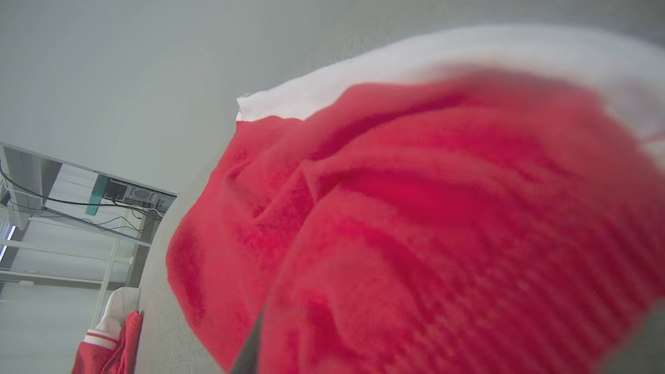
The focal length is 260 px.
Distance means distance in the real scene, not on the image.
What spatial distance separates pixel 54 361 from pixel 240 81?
7.466 ft

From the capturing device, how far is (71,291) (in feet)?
5.613

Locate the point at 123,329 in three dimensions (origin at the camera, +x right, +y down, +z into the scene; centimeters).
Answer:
(-29.1, 16.9, 34.6)

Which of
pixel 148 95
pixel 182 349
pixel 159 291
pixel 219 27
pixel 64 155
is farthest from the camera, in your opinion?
pixel 64 155

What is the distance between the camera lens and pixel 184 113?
2.058 ft

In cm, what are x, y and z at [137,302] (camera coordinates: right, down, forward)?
(-30.8, 15.0, 39.7)

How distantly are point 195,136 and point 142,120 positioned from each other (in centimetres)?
12.6

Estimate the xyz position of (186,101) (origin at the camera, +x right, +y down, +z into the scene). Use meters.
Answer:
(-0.341, -0.250, 0.593)

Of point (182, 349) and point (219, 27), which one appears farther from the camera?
point (219, 27)

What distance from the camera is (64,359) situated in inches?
62.35

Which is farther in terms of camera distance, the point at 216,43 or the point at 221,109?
the point at 221,109

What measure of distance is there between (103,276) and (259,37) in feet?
7.504

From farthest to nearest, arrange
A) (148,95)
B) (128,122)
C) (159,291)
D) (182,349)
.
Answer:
1. (128,122)
2. (148,95)
3. (159,291)
4. (182,349)

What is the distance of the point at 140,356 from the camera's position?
0.301 meters

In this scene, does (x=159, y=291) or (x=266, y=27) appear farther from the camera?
(x=266, y=27)

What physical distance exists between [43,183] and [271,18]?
1371mm

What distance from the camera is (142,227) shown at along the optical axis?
5.188ft

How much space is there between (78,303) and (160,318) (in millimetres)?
2234

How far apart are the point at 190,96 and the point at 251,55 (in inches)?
7.52

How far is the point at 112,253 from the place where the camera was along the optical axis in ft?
6.354

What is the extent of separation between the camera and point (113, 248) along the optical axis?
6.383 feet

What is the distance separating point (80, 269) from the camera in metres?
1.782

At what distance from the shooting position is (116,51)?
18.90 inches
